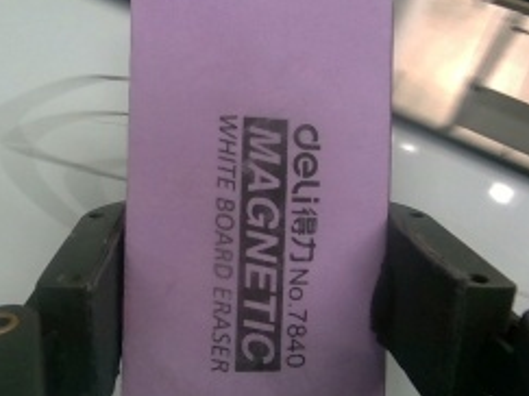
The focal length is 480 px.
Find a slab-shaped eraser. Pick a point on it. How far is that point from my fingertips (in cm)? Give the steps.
Where the fingertips would meet: pixel (245, 238), depth: about 11.2 cm
Slab-shaped eraser: pixel (257, 127), depth: about 8.5 cm
Forward = object depth - fingertip depth = 8.5 - 11.2 = -2.7 cm
Right of the fingertips: about 0.0 cm
Down from the fingertips: about -2.1 cm
Total distance = sqrt(forward^2 + right^2 + down^2) = sqrt((-2.7)^2 + 0.0^2 + (-2.1)^2) = 3.4 cm
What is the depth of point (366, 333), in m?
0.086
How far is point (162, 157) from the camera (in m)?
0.085
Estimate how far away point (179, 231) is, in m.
0.084
